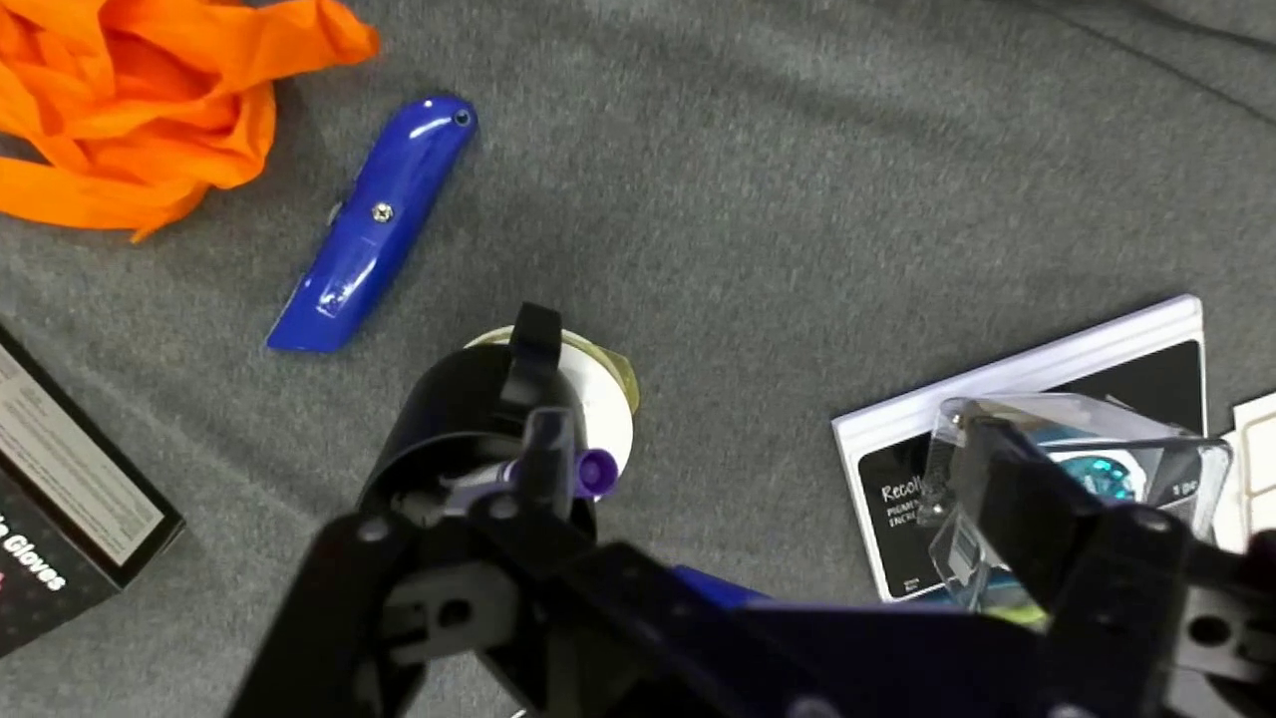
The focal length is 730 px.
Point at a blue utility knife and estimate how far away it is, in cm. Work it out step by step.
Position in the image: (373, 234)
Edges: (307, 351), (447, 95)
Size in pixels = sqrt((447 - 307)^2 + (351 - 95)^2) = 292 px
Actual size: about 13.4 cm
Depth = focal length * actual size / size in pixels = 730 * 13.4 / 292 = 33.5 cm
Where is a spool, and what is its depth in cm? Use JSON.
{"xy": [609, 403], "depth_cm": 35.0}
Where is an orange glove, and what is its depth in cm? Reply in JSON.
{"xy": [149, 109], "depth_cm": 25.7}
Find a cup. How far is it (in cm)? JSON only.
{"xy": [428, 398], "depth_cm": 27.0}
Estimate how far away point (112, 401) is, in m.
0.348
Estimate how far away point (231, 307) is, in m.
0.340
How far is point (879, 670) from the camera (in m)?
0.085
